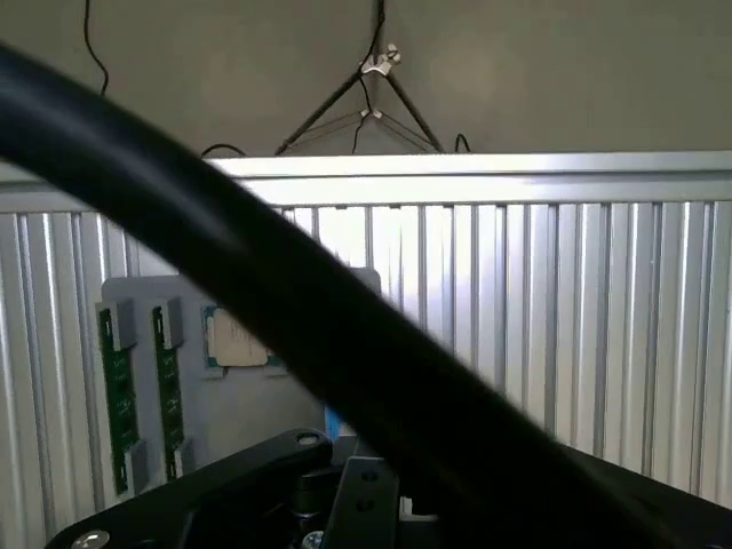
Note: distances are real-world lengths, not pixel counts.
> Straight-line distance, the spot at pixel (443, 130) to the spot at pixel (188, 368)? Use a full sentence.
The Euclidean distance from the spot at pixel (443, 130) to the spot at pixel (188, 368) measures 994 millimetres.
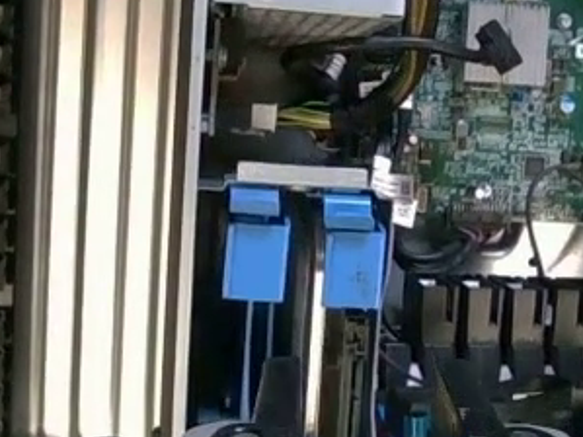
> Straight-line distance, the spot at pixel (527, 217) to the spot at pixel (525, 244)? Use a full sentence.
The Euclidean distance from the spot at pixel (527, 217) to the spot at pixel (525, 244) measures 36 millimetres.
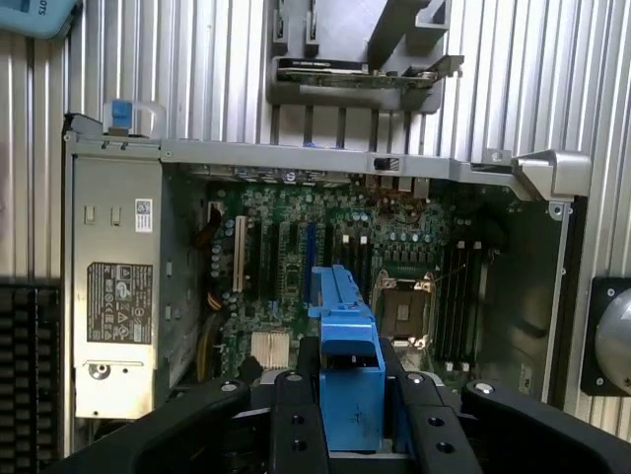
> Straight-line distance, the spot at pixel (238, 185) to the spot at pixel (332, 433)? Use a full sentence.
The Euclidean distance from the spot at pixel (238, 185) to the spot at pixel (332, 433) measures 367 millimetres.
